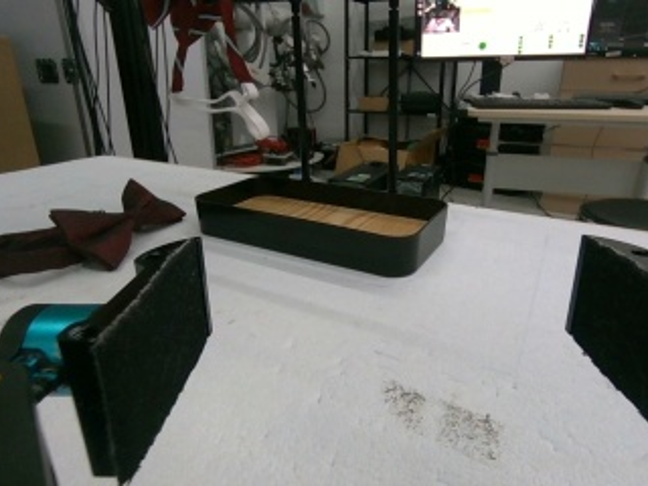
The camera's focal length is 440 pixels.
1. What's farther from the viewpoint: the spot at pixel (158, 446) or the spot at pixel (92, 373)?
the spot at pixel (158, 446)
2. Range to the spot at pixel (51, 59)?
1761 millimeters
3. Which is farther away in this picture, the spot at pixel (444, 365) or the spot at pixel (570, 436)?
the spot at pixel (444, 365)
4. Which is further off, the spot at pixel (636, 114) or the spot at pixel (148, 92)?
the spot at pixel (636, 114)
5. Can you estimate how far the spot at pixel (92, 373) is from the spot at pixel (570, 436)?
177 millimeters
